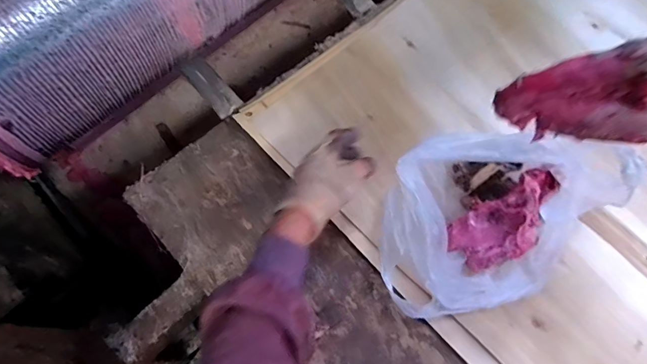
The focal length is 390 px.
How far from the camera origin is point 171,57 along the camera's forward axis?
43.2 centimetres

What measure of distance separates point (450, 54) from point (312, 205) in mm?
440

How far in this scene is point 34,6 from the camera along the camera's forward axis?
0.326 m

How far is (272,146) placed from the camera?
569 mm

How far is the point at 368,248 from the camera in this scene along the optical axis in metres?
0.523

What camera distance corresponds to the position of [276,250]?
33.5 cm

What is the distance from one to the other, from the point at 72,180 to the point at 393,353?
824 mm

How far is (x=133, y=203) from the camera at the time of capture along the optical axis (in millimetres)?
532

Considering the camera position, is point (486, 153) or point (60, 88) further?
point (486, 153)

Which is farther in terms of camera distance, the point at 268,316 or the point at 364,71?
the point at 364,71

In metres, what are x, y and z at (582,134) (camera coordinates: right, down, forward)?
(0.190, -0.034, 0.294)

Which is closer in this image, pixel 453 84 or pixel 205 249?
pixel 205 249

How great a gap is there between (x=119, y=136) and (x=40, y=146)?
24.95 inches

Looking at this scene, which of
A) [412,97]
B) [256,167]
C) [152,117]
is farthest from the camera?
[152,117]

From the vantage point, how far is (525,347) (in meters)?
0.484

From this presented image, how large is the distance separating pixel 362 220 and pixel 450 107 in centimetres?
24.5

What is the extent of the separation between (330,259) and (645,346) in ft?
1.359

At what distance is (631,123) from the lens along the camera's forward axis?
27.4 centimetres

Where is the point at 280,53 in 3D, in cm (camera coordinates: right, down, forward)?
(-11.9, -34.9, 108.3)

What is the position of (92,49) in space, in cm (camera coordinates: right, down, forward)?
(-21.6, -12.2, 36.2)

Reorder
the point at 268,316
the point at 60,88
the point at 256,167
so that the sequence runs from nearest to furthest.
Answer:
the point at 268,316 < the point at 60,88 < the point at 256,167

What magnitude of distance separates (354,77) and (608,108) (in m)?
0.408

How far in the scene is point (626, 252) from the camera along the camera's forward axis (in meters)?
0.533
